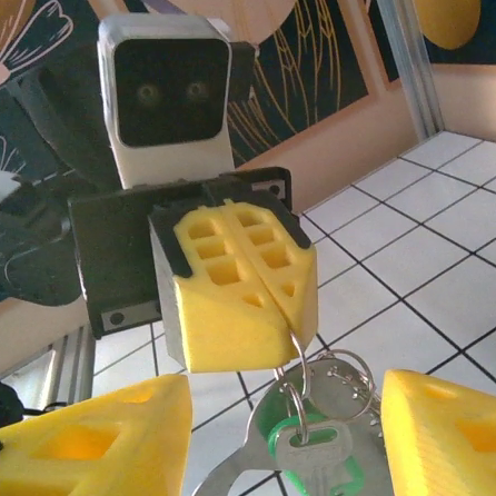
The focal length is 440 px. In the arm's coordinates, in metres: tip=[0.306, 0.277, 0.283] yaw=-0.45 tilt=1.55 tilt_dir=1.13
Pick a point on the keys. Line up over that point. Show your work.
Keys: at (299, 444)
Spot straight below the gripper: below the image
Error right in the image ≈ -0.014 m
Error up in the image ≈ 0.021 m
Image right, in the arm's axes = (cos(yaw), sin(yaw)) = (cos(-0.45), sin(-0.45)) = (0.900, -0.435)
Image up, in the arm's axes = (-sin(yaw), cos(yaw)) = (0.435, 0.900)
Move = error right × image right + error up × image up = -0.014 × (0.900, -0.435) + 0.021 × (0.435, 0.900) = (-0.003, 0.025) m
New position = tip + move = (0.306, 0.277) + (-0.003, 0.025) = (0.303, 0.302) m
Length of the move = √((-0.003)² + 0.025²) = 0.025 m
Lined up before the move (within 0.02 m)? 0.025 ≥ 0.02, so no
